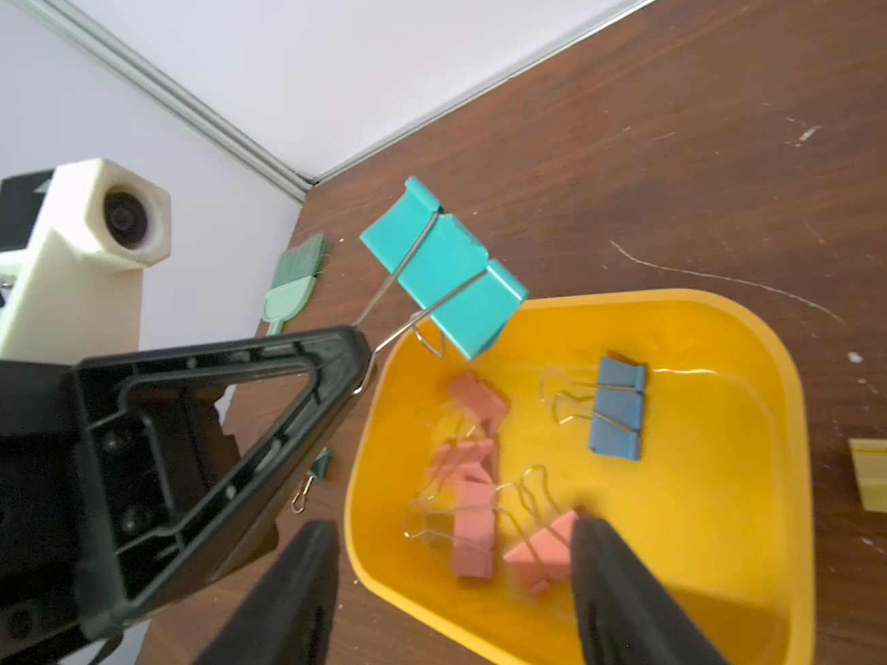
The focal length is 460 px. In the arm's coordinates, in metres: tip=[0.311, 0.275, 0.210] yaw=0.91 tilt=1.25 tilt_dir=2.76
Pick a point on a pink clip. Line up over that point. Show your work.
Pink clip: at (475, 395)
Going straight down, the gripper lands at: (700, 627)
Error right in the image: about -0.107 m
Error up in the image: about 0.137 m
Image right, in the arm's axes = (cos(yaw), sin(yaw)) = (cos(0.91), sin(0.91)) = (0.614, 0.790)
Image up, in the arm's axes = (-sin(yaw), cos(yaw)) = (-0.790, 0.614)
Move = error right * image right + error up * image up = -0.107 * (0.614, 0.790) + 0.137 * (-0.790, 0.614) = (-0.174, 0.000) m
New position = tip + move = (0.311, 0.275) + (-0.174, 0.000) = (0.137, 0.275) m
Distance to move = sqrt((-0.174)^2 + 0.000^2) = 0.174 m
Lined up to begin with (within 0.02 m)? 0.174 >= 0.02, so no
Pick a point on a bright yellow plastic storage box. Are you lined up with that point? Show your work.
Bright yellow plastic storage box: at (710, 508)
Going straight down, the gripper lands at: (700, 627)
Error right in the image: about 0.021 m
Error up in the image: about 0.044 m
Image right, in the arm's axes = (cos(yaw), sin(yaw)) = (cos(0.91), sin(0.91)) = (0.614, 0.790)
Image up, in the arm's axes = (-sin(yaw), cos(yaw)) = (-0.790, 0.614)
Move = error right * image right + error up * image up = 0.021 * (0.614, 0.790) + 0.044 * (-0.790, 0.614) = (-0.022, 0.044) m
New position = tip + move = (0.311, 0.275) + (-0.022, 0.044) = (0.289, 0.319) m
Distance to move = sqrt((-0.022)^2 + 0.044^2) = 0.049 m
Lined up (within 0.02 m)? 0.049 >= 0.02, so no
